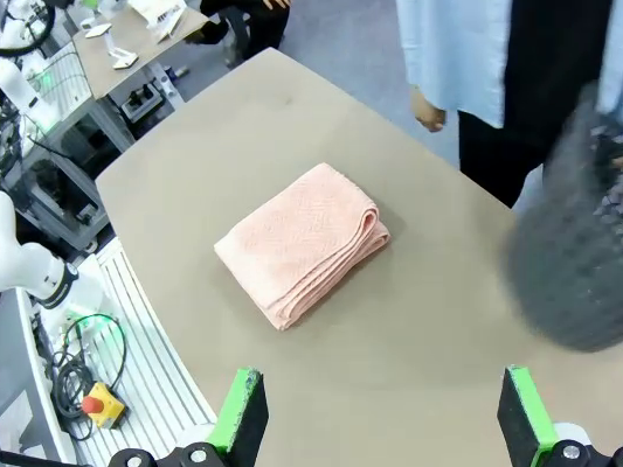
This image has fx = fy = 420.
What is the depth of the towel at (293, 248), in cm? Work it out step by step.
Physical span ≈ 24.7 cm
Edge pixels: (245, 290), (361, 191)
Span in the image = √((361 − 245)² + (290 − 191)²) = 153 px
Depth = focal length × physical span ÷ span in the image = 420 × 24.7 ÷ 153 = 67.8 cm
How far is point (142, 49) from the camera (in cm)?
155.1
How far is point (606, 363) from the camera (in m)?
0.558
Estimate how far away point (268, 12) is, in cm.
207.5
